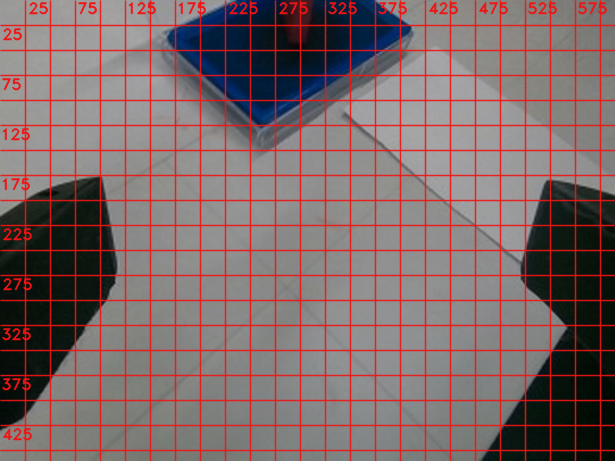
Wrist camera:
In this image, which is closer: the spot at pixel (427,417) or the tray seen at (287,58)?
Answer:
The spot at pixel (427,417) is in front.
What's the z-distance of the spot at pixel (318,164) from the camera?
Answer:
That's 0.228 m.
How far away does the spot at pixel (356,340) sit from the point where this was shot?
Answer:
Roughly 0.186 m from the viewpoint.
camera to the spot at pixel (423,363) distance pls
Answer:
About 0.187 m from the camera.
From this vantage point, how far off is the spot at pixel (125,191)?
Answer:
About 0.201 m.
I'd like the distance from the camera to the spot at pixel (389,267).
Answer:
It's 0.206 m away.
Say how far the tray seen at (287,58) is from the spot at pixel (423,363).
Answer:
Approximately 0.180 m.
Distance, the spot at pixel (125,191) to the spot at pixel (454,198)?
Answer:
Just about 0.173 m.
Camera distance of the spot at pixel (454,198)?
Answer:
The depth is 0.233 m.
